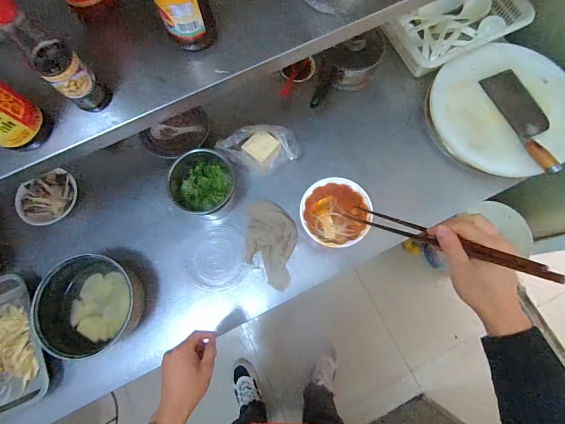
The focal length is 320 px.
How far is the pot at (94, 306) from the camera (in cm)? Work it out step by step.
Edges: (31, 306), (144, 306)
Physical span ≈ 25.8 cm
Span in pixels = 144 − 31 = 113 px
Distance from the camera = focal length × physical span / span in pixels = 320 × 25.8 / 113 = 73.1 cm
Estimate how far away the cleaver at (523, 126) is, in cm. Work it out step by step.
Edges: (493, 74), (561, 170)
Physical span ≈ 29.1 cm
Span in pixels = √((561 − 493)² + (170 − 74)²) = 118 px
Distance from the camera = focal length × physical span / span in pixels = 320 × 29.1 / 118 = 78.9 cm
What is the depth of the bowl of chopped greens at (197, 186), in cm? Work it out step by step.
Edges: (167, 183), (235, 183)
Physical span ≈ 16.6 cm
Span in pixels = 235 − 167 = 68 px
Distance from the camera = focal length × physical span / span in pixels = 320 × 16.6 / 68 = 78.1 cm
